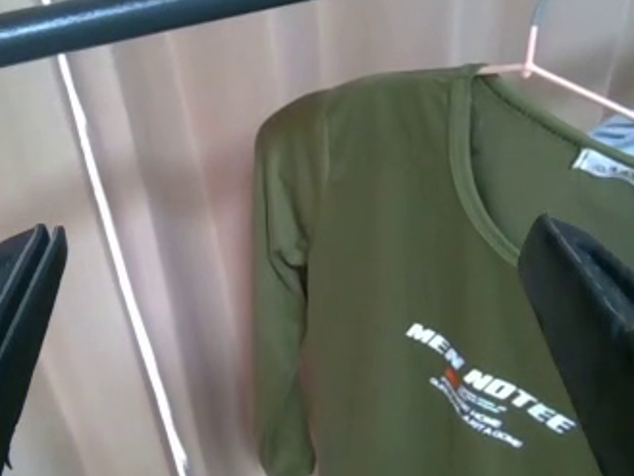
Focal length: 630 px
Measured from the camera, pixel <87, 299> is 21 inches away.
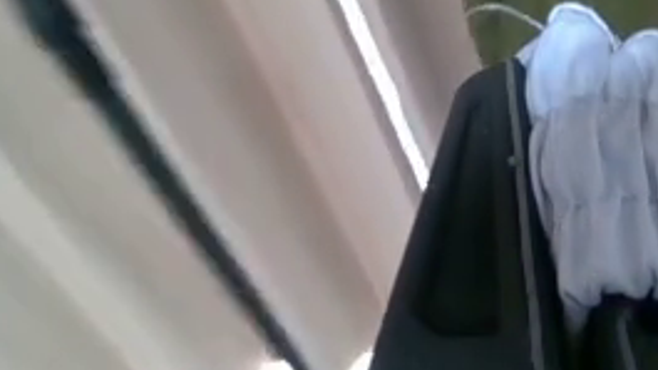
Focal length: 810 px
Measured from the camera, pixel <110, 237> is 36 inches away.
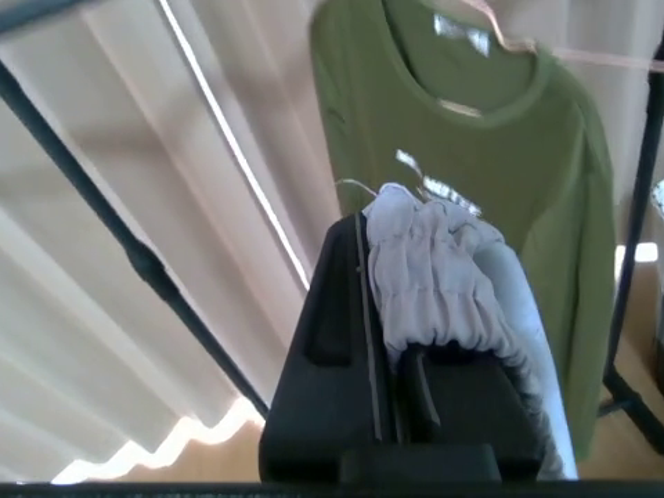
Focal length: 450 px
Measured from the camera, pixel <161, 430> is 46 inches away.
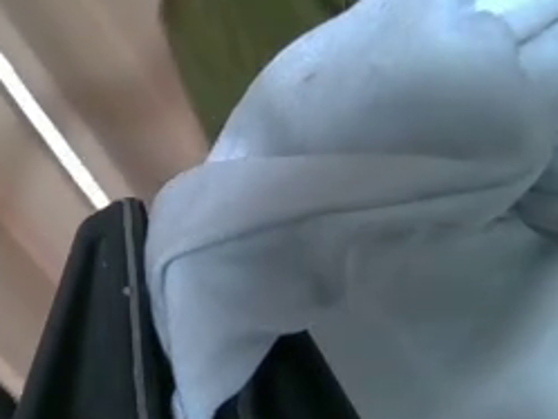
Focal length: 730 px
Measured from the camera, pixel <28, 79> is 24 inches away.
